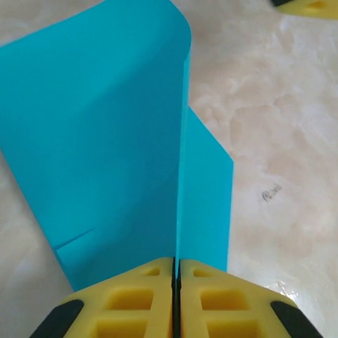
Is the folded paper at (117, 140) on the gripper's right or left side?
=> Left
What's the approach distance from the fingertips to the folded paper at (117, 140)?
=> 2.3 inches
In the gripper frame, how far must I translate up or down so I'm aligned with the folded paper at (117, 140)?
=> 1.0 inches up
